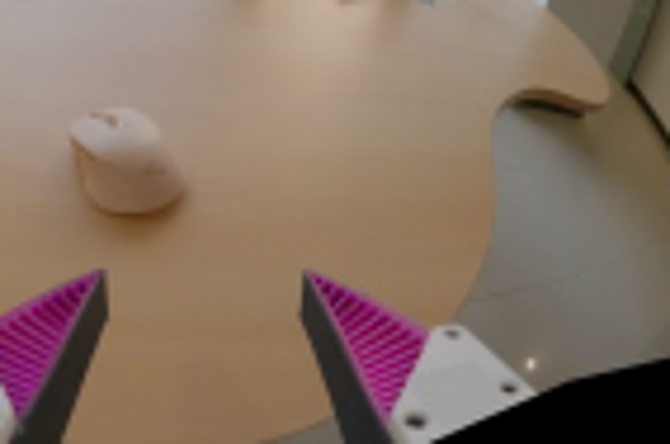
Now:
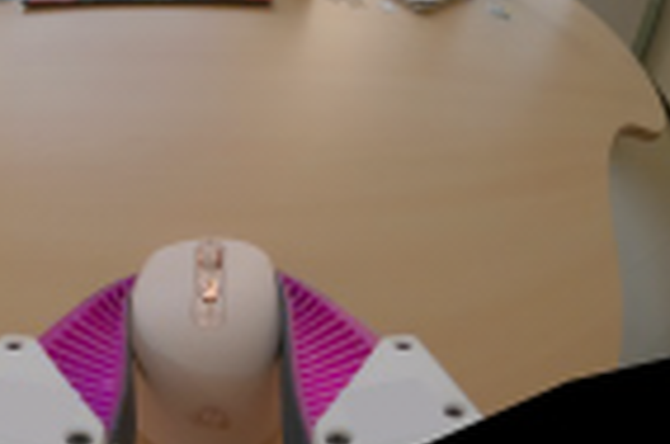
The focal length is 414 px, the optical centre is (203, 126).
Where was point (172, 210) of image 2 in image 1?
[136, 85]
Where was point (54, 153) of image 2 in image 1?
[70, 59]
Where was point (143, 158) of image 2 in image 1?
[123, 62]
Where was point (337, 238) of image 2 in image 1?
[233, 105]
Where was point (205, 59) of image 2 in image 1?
[170, 16]
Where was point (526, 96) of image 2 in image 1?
[422, 53]
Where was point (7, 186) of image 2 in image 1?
[40, 74]
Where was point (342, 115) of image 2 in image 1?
[254, 49]
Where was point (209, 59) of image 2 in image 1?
[173, 16]
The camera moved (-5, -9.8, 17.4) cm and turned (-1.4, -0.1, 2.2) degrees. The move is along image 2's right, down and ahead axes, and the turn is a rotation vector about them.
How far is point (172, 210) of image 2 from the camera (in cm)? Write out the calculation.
In image 1: (136, 85)
Lens distortion: small
Corrected for the turn = (136, 85) rotated by (1.4, 0.1, -2.2) degrees = (135, 77)
Parallax in y = 77 - 210 = -133 px
Pixels from centre = 77 - 126 = -49 px
Depth = (focal length * move down - pixels from centre * move ahead) / parallax = (414 * (-9.8) - (-49) * 17.4) / (-133) = (-4057.2 - (-852.6)) / (-133) = -3204.6 / (-133) = 24.1 cm
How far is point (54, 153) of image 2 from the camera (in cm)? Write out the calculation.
In image 1: (70, 59)
Lens distortion: too large to triangulate
Depth: about 26.6 cm
